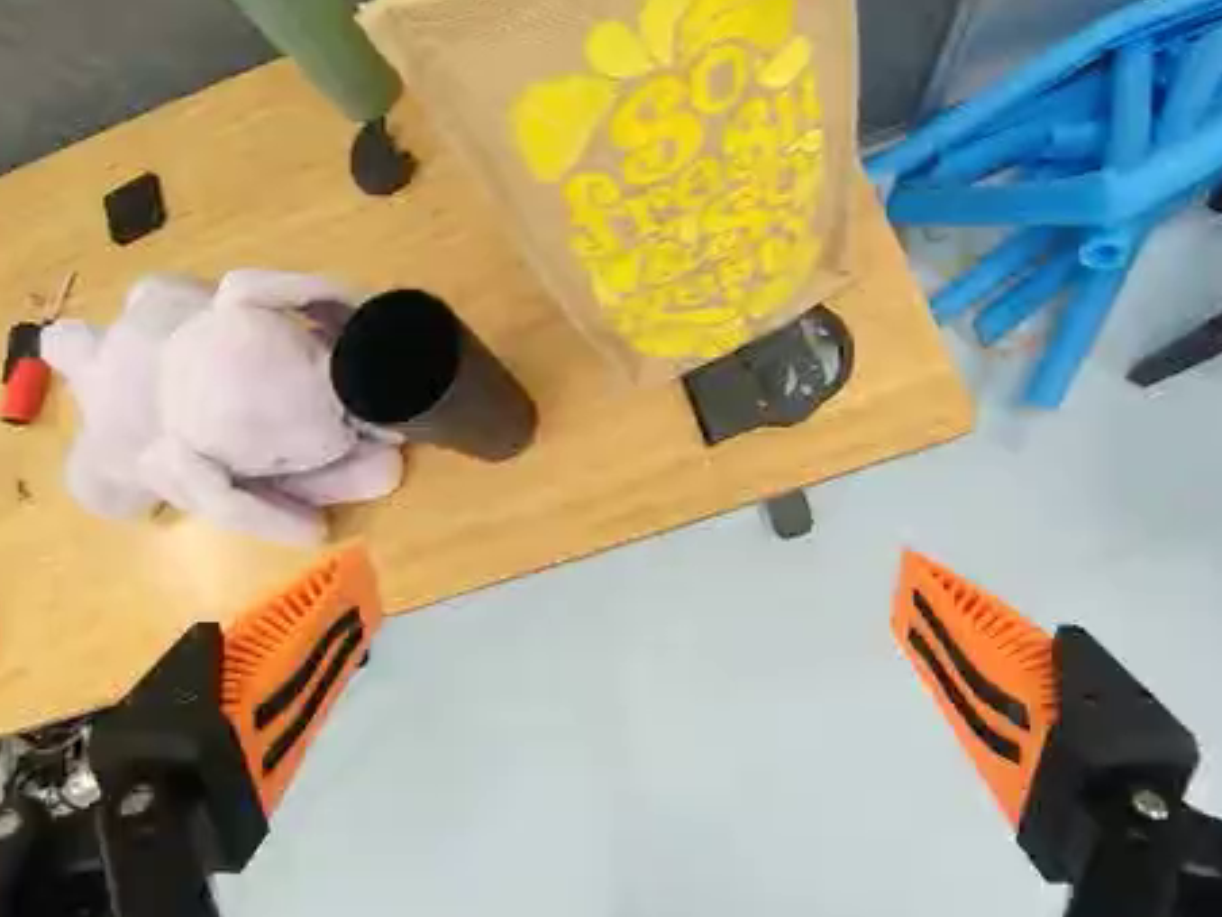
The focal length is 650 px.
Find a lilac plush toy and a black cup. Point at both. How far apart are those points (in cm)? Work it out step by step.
Lilac plush toy: pixel (214, 415), depth ≈ 41.3 cm
Black cup: pixel (412, 371), depth ≈ 46.8 cm
Gap in the image plane ≈ 11.3 cm
Depth gap = 46.8 − 41.3 = 5.5 cm
Straight-line distance = √(gap in the image plane² + depth gap²) = √(11.3² + 5.5²) = 12.6 cm
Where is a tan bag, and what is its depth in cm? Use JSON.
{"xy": [636, 60], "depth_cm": 28.7}
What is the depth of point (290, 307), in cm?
46.6
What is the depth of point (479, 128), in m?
0.295
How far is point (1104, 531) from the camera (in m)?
1.114
